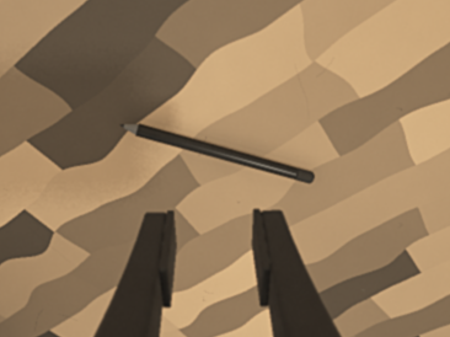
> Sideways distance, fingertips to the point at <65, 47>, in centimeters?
7.1 centimeters to the left
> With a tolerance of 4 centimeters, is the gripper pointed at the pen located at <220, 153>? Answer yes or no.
yes
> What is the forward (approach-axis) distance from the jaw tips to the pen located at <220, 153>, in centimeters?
8.6 centimeters
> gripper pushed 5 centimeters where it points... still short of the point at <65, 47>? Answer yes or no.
yes
